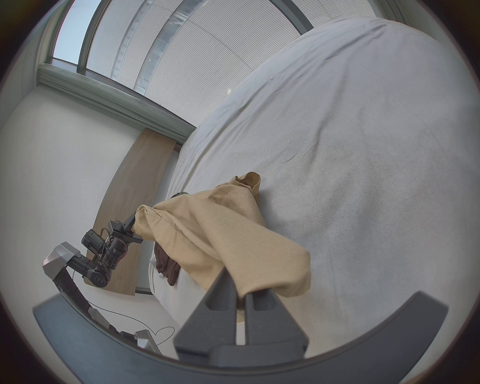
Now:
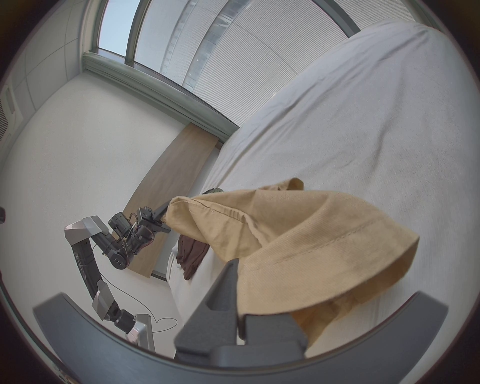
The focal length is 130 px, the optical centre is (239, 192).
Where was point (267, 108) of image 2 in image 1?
[221, 108]
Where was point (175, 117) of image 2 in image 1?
[130, 123]
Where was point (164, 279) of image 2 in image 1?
[149, 293]
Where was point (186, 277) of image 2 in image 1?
[171, 283]
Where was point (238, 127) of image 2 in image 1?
[194, 128]
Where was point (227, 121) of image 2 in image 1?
[183, 122]
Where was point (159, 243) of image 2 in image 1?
[135, 258]
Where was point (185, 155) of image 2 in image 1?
[144, 162]
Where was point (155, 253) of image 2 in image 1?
[133, 269]
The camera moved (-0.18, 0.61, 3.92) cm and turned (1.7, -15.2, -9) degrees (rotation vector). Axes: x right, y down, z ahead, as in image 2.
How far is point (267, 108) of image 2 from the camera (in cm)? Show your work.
In image 1: (221, 108)
Lens distortion: too large to triangulate
Depth ≈ 78.8 cm
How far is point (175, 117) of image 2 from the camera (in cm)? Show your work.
In image 1: (130, 123)
Lens distortion: too large to triangulate
Depth ≈ 127.9 cm
